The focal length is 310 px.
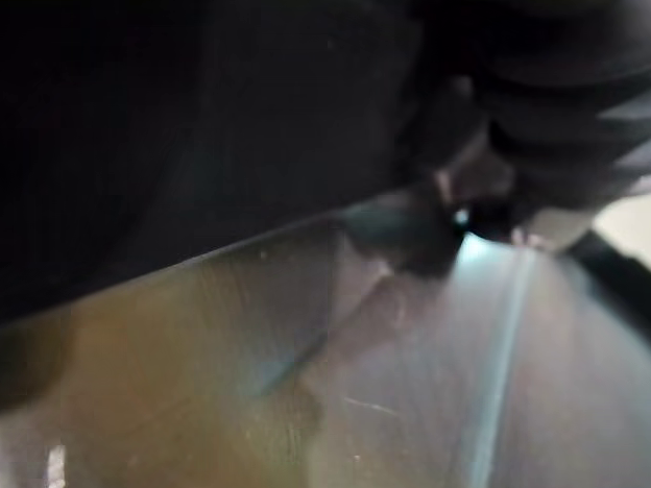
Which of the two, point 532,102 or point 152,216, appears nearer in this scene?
point 152,216

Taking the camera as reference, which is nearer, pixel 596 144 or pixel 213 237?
pixel 213 237

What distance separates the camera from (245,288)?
0.111 metres

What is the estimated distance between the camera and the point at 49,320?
0.256ft

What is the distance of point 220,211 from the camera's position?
0.299 ft

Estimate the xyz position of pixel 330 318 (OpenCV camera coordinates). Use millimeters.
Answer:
(2, 30, 126)

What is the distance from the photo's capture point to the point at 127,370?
3.50 inches

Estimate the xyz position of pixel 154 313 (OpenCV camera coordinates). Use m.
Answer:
(-0.050, 0.021, 0.094)

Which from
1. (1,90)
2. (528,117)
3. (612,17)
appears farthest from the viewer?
(528,117)

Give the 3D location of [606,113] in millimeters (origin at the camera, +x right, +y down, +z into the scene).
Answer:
(103, -48, 113)

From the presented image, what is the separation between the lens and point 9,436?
0.079 meters

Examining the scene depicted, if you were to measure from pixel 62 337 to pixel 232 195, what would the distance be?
0.056 m

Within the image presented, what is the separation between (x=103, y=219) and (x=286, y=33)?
0.067 m

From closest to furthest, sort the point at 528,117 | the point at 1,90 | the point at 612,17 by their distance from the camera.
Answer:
the point at 1,90
the point at 612,17
the point at 528,117

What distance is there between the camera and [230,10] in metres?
0.079

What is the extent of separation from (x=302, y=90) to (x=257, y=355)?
3.43 inches

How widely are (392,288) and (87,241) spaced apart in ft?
0.329

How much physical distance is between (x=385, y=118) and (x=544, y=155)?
0.068 m

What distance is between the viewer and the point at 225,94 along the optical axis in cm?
8.2

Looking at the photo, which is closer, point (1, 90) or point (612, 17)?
point (1, 90)

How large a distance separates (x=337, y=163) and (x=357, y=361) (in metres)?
0.077

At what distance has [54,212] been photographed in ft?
0.237

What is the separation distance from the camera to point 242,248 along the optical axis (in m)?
0.104
